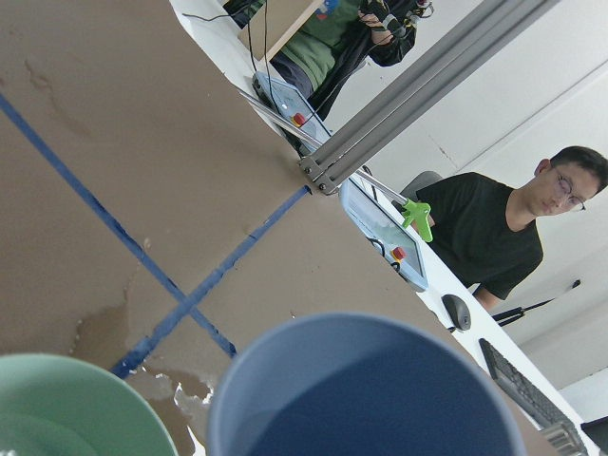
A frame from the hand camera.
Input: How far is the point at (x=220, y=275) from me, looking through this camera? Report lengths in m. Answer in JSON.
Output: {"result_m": 0.376}
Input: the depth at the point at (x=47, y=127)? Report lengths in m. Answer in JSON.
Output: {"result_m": 0.333}
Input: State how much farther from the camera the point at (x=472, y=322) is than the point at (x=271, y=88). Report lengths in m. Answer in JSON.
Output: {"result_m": 0.186}
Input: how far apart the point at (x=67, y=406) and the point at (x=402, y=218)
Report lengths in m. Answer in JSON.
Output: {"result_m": 1.064}
